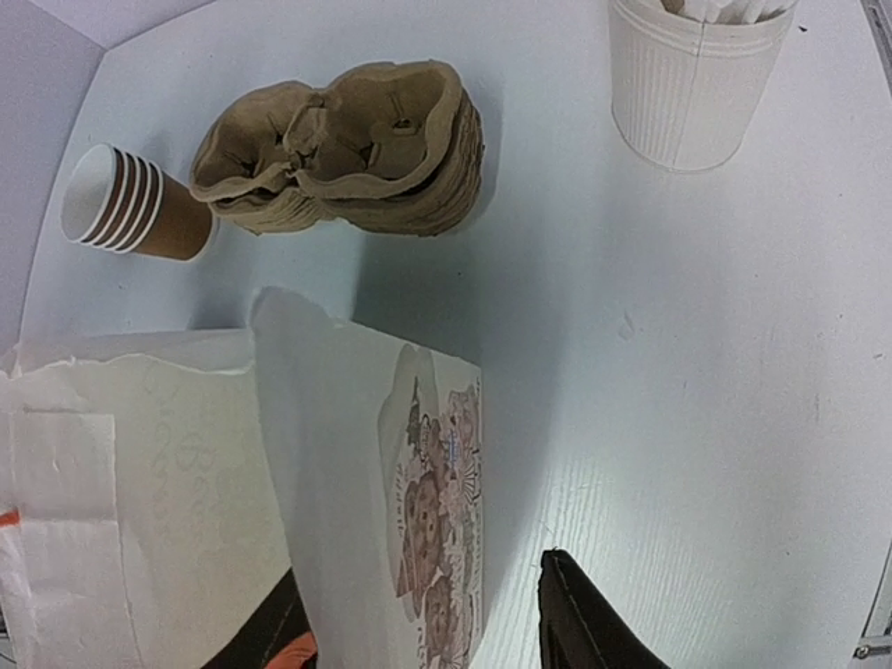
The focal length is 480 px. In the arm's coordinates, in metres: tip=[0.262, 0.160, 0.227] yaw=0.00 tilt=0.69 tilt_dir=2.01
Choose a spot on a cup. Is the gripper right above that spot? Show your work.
Cup: at (689, 77)
Spot straight below the gripper: (548, 460)
Offset right in the image ~ 0.103 m
Offset up in the image ~ 0.200 m
Image right, in the arm's axes = (cos(yaw), sin(yaw)) = (cos(0.00), sin(0.00)) = (1.000, 0.000)
Image up, in the arm's axes = (-sin(yaw), cos(yaw)) = (0.000, 1.000)
Move = offset right * image right + offset up * image up = 0.103 * (1.000, 0.000) + 0.200 * (0.000, 1.000) = (0.103, 0.200) m
Target = tip + move = (0.262, 0.160) + (0.103, 0.200) = (0.365, 0.360) m
Length of the move = sqrt(0.103**2 + 0.200**2) = 0.225 m
Lined up (within 0.02 m)? 0.225 >= 0.02, so no
